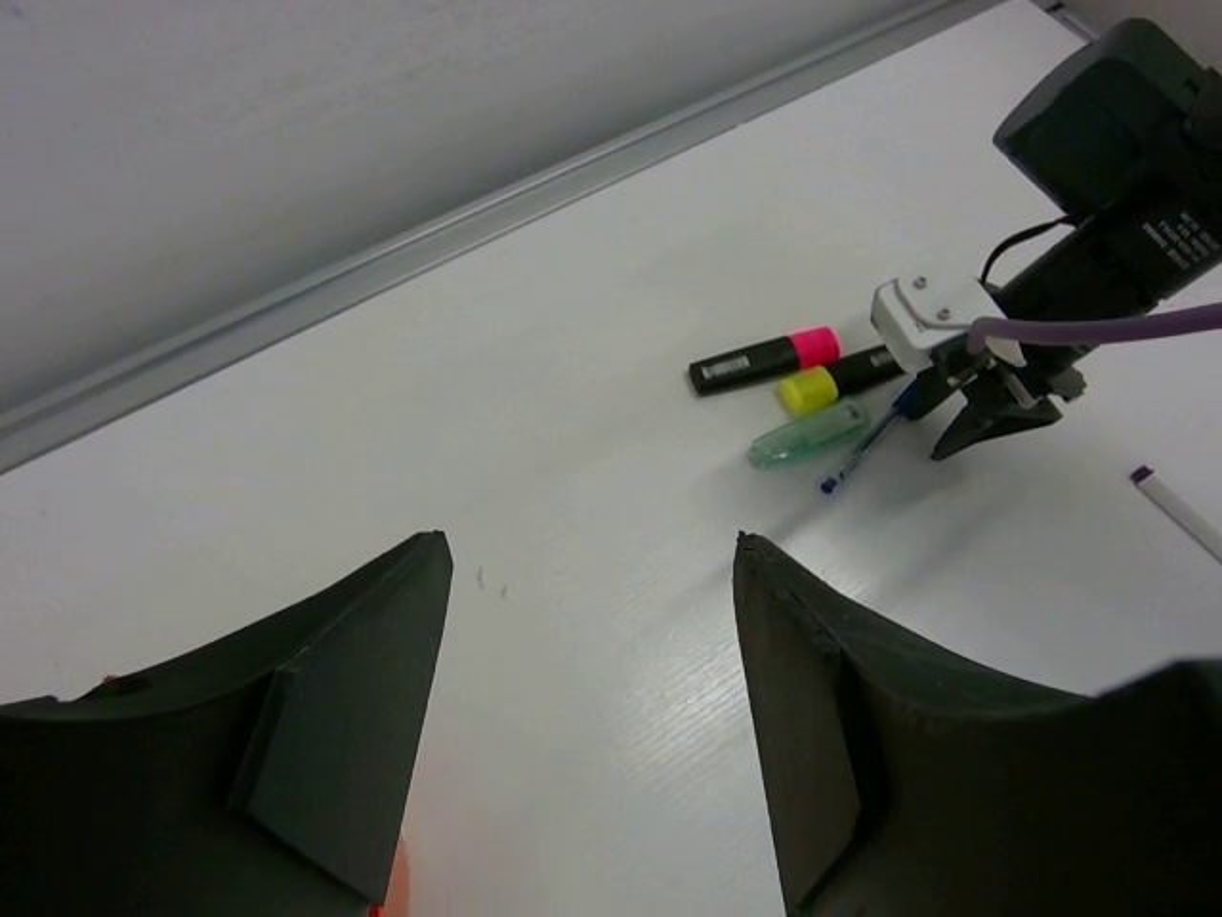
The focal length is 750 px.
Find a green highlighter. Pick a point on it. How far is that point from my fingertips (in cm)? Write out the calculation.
Where the fingertips would meet: pixel (584, 552), depth ≈ 14.9 cm
Green highlighter: pixel (812, 434), depth ≈ 48.9 cm
Ahead = object depth - fingertip depth = 48.9 - 14.9 = 34.0 cm
Right of the fingertips ≈ 13.4 cm
Down from the fingertips ≈ -3.5 cm
Total distance = √(ahead² + right² + down²) = √(34.0² + 13.4² + (-3.5)²) = 36.7 cm
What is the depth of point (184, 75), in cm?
41.1
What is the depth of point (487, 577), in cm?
44.4
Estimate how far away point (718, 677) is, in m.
0.429
